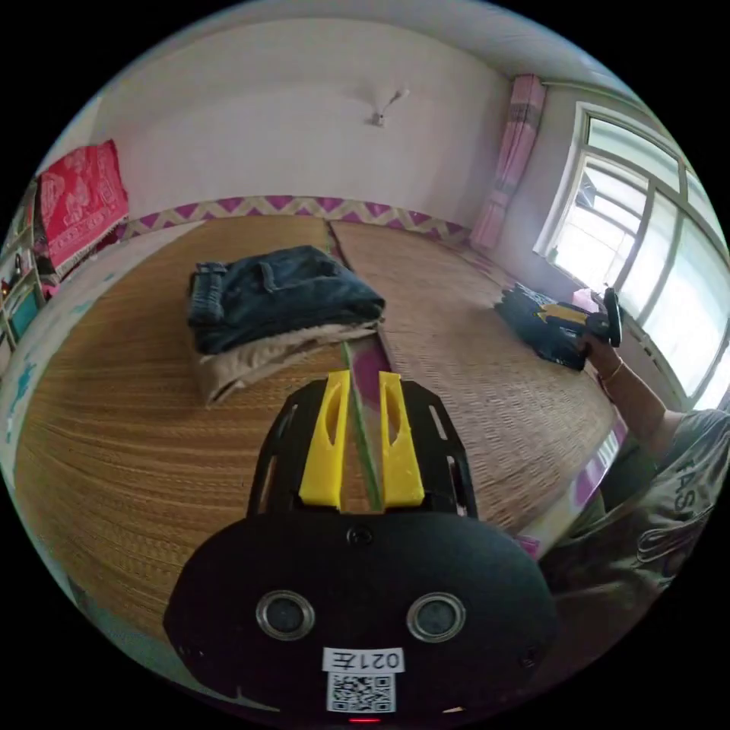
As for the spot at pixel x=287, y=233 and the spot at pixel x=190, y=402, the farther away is the spot at pixel x=287, y=233.
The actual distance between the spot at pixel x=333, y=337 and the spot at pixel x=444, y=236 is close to 231.5 cm.
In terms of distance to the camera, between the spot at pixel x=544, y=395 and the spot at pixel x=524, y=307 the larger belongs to the spot at pixel x=524, y=307.
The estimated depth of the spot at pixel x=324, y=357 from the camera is 43.0 cm.
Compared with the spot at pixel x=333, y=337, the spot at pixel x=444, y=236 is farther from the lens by 157.6 cm.
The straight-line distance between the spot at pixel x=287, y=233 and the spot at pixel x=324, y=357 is 113.2 cm.
